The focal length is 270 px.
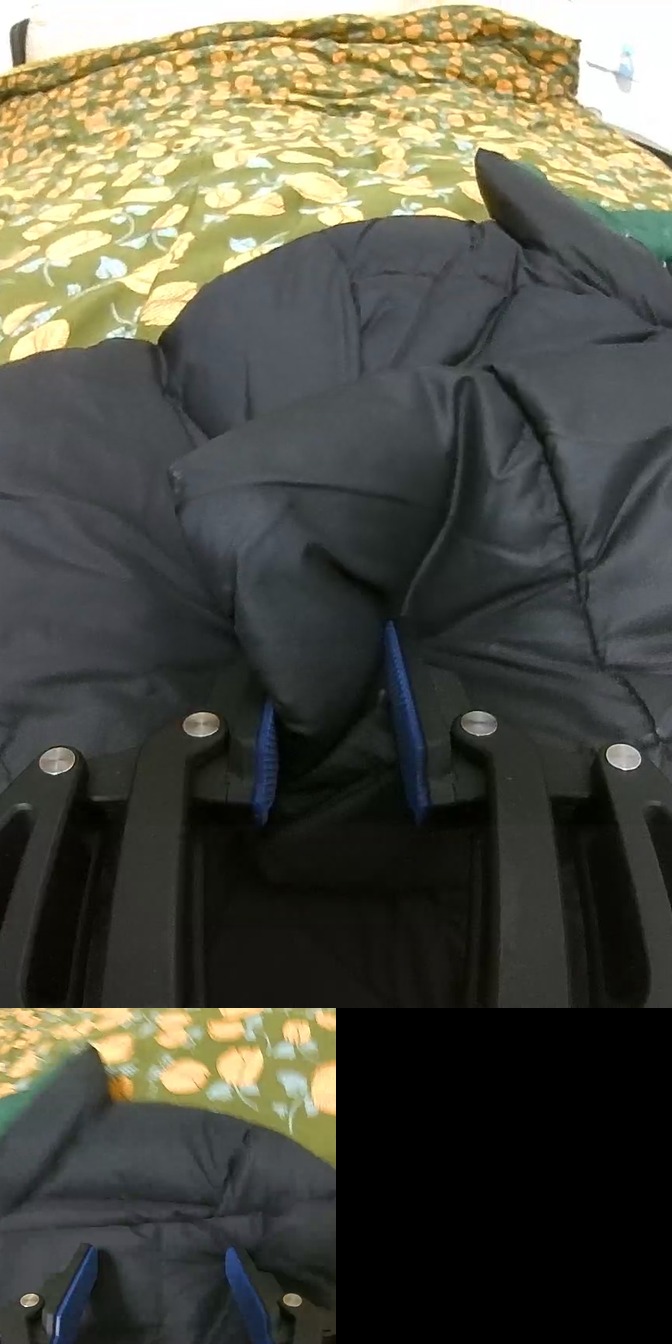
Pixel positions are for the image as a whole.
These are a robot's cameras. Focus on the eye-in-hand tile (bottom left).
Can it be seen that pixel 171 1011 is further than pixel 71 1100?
Yes

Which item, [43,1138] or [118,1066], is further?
[118,1066]

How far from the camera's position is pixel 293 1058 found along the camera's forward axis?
17.9cm

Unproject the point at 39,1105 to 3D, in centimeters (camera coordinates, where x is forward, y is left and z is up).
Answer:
(16.8, 9.0, 5.0)

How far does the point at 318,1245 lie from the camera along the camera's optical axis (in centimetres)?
10.6

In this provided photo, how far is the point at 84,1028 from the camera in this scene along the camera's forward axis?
29.5cm

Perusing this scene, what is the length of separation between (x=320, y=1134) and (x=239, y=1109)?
0.060 meters

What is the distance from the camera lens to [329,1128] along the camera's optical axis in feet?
0.491

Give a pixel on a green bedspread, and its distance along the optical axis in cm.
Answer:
(316, 1060), 17.1 cm

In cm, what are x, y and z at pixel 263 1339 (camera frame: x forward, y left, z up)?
(6.5, -2.9, -4.9)

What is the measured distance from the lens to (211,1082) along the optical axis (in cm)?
19.4

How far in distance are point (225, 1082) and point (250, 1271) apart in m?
0.144

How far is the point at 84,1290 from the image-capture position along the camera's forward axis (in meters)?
0.092

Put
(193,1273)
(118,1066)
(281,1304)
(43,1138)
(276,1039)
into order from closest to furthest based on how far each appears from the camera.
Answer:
(281,1304) → (193,1273) → (43,1138) → (276,1039) → (118,1066)

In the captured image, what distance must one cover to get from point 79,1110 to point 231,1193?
106 millimetres

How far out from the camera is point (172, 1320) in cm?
11.0

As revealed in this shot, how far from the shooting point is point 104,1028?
27.6 cm

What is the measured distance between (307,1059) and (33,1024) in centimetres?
47.5
